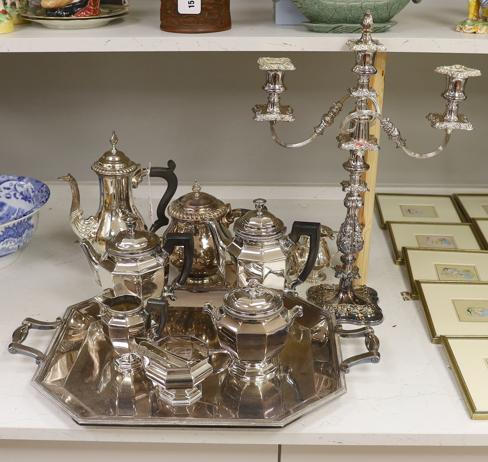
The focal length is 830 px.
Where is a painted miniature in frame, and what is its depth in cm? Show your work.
Pixel: (431, 237)
Edge pixels: (389, 237), (479, 237)
Size in pixels = 479 - 389 = 90 px
Real size ≈ 20.3 cm
Depth = focal length × real size / size in pixels = 830 × 20.3 / 90 = 187.2 cm
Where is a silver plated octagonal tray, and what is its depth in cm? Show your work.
Pixel: (222, 394)
Edge pixels: (11, 350), (378, 359)
Size in pixels = √((378 - 11)² + (359 - 350)²) = 367 px
Real size ≈ 63.7 cm
Depth = focal length × real size / size in pixels = 830 × 63.7 / 367 = 144.1 cm
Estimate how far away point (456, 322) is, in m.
1.565
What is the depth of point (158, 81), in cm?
200.7
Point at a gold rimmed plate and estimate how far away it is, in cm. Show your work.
Pixel: (75, 21)
Edge pixels: (23, 18), (128, 13)
Size in pixels = √((128 - 23)² + (18 - 13)²) = 105 px
Real size ≈ 20.0 cm
Depth = focal length × real size / size in pixels = 830 × 20.0 / 105 = 158.1 cm
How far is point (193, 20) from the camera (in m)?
1.516
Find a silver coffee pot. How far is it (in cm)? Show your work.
Pixel: (117, 197)
Edge pixels: (74, 231), (172, 160)
Size in pixels = √((172 - 74)² + (231 - 160)²) = 121 px
Real size ≈ 24.3 cm
Depth = focal length × real size / size in pixels = 830 × 24.3 / 121 = 166.7 cm
